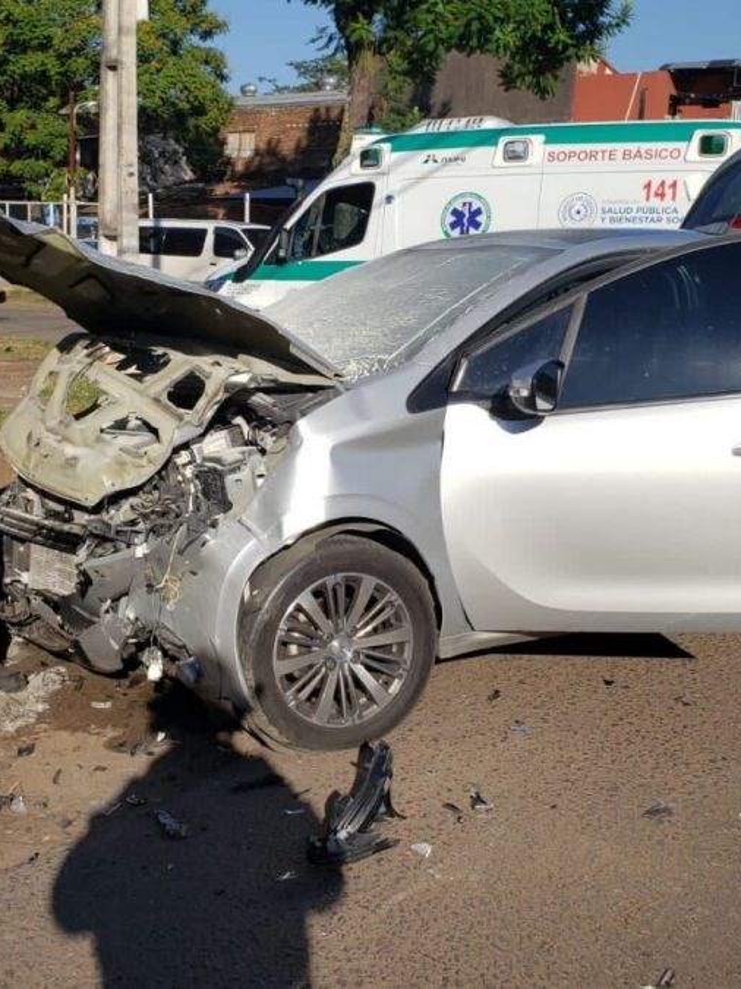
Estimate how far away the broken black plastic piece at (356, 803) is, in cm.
368.6
